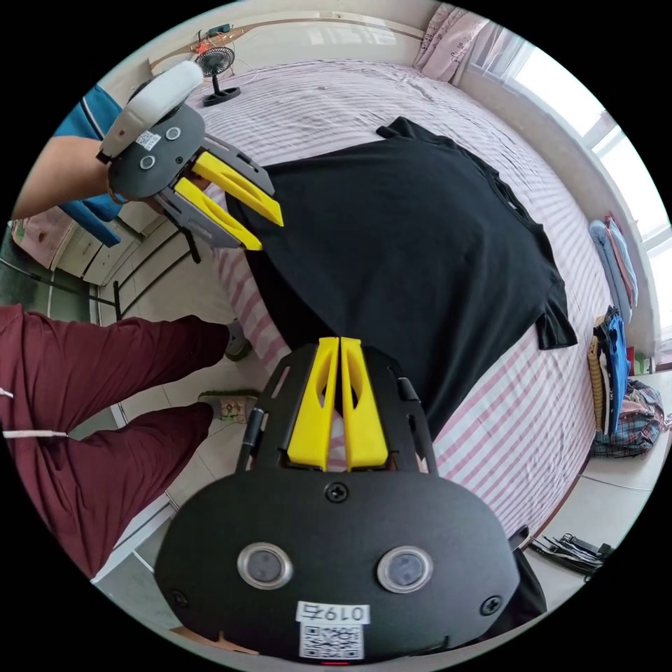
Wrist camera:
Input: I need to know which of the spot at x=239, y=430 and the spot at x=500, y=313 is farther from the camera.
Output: the spot at x=239, y=430
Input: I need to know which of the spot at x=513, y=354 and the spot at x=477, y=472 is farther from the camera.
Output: the spot at x=513, y=354
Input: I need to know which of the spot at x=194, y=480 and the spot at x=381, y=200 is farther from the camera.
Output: the spot at x=194, y=480
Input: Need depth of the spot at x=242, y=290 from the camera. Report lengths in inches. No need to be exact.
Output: approximately 10 inches
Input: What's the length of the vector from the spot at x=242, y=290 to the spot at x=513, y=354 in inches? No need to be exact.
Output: approximately 18 inches
